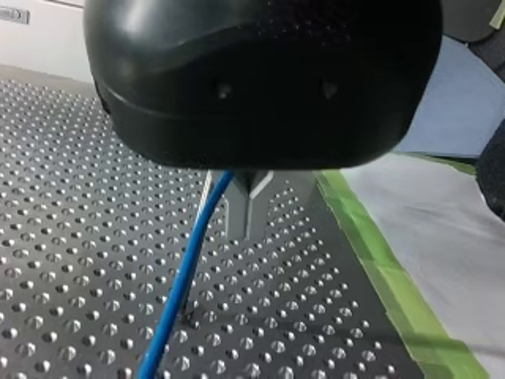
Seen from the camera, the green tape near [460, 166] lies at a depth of 30.5 in.
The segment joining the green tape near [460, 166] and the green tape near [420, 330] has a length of 20.7 in.
